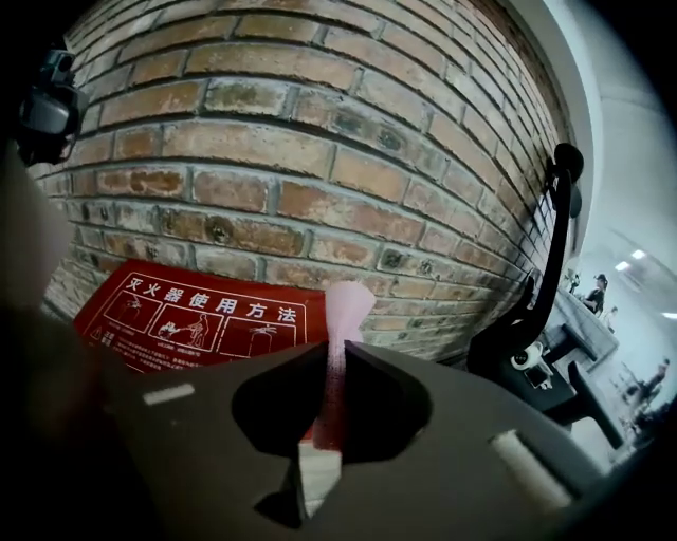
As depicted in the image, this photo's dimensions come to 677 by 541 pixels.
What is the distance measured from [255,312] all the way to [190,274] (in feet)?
0.41

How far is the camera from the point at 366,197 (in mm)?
223

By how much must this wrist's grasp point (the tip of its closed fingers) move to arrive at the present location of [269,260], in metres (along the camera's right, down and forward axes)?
(-0.103, -0.062, 0.135)

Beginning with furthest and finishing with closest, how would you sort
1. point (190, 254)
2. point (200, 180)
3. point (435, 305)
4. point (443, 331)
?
1. point (443, 331)
2. point (435, 305)
3. point (190, 254)
4. point (200, 180)

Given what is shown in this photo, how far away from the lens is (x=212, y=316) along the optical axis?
15.7 cm

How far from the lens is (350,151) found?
187 millimetres

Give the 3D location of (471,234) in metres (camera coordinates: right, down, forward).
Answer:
(0.298, -0.072, 0.296)

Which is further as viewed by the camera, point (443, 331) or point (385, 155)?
point (443, 331)

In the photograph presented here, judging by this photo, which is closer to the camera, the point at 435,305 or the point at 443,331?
the point at 435,305

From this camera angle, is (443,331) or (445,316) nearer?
(445,316)

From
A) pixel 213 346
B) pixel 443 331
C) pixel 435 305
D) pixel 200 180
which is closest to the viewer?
pixel 213 346

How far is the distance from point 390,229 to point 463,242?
0.20 meters

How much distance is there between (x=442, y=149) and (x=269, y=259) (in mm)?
336

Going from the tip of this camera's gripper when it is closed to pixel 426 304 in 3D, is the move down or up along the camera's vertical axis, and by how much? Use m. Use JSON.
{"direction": "down", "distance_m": 0.049}

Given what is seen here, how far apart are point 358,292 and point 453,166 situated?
11.15 inches

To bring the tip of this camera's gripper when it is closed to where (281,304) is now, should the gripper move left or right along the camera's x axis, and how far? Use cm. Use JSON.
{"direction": "left", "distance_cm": 7.3}

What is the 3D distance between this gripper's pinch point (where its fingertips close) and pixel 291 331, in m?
0.10

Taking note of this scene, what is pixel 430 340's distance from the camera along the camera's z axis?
0.51m

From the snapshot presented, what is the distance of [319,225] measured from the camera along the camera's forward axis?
23.1 centimetres

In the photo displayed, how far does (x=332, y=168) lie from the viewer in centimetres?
19.5

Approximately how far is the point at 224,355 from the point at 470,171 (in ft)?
1.52

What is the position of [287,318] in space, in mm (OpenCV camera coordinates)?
(-68, 69, 199)

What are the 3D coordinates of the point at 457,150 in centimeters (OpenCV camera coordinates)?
(20.5, -20.0, 20.2)

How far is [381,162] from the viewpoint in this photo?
200 mm

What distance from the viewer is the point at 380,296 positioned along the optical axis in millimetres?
330

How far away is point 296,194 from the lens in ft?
0.67

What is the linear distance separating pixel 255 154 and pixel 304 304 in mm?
217
